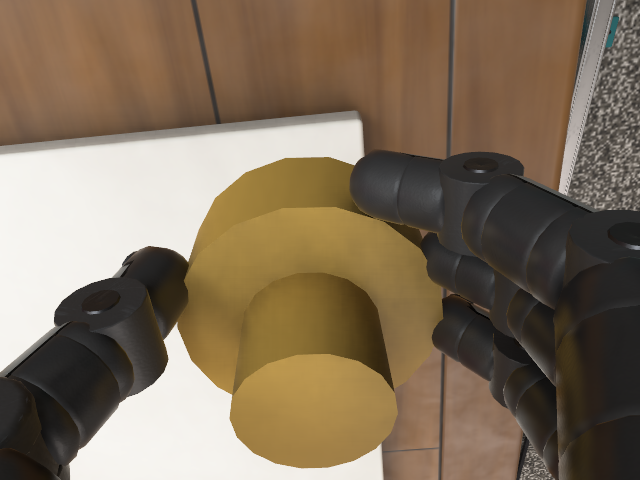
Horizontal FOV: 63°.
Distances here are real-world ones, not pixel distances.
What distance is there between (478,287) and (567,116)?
0.220 m

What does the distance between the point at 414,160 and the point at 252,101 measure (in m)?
0.197

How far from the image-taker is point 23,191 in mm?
291

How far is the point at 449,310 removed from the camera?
0.452 feet

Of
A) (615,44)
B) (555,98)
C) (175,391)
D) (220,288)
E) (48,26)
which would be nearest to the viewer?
(220,288)

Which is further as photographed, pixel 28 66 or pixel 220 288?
pixel 28 66

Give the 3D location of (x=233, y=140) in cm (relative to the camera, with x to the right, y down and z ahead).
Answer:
(-4.6, -5.3, 27.7)

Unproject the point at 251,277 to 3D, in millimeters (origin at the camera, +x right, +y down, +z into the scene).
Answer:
(-17, 9, 127)

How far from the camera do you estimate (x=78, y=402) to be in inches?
3.73

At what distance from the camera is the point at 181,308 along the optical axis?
0.127m

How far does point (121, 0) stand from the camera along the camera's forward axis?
0.260 m

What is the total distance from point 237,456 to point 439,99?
12.03 inches

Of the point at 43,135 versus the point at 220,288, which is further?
the point at 43,135

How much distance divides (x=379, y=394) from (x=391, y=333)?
0.100 ft

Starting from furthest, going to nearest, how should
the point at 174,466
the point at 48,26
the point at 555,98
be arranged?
the point at 174,466
the point at 555,98
the point at 48,26

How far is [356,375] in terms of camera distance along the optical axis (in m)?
0.105

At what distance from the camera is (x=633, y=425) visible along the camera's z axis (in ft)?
0.157

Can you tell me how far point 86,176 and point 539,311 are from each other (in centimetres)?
25.8

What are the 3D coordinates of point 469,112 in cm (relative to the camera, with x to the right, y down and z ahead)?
(8.4, -7.1, 29.1)

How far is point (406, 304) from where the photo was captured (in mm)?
133

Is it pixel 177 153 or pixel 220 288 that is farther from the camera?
pixel 177 153

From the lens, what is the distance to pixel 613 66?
3.628 feet

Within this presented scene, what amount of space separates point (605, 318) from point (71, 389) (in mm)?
87
